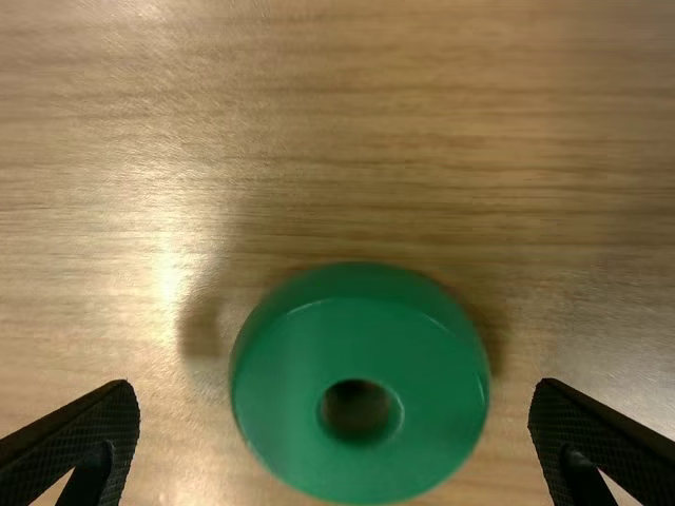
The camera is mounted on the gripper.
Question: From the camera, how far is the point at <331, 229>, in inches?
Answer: 3.7

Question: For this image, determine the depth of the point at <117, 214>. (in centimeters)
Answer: 9.8

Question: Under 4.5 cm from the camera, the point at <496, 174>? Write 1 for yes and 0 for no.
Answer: 0

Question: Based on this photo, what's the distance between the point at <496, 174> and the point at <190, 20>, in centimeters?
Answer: 7.2

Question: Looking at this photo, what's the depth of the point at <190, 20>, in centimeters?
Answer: 8.4

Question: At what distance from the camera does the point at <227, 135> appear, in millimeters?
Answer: 90

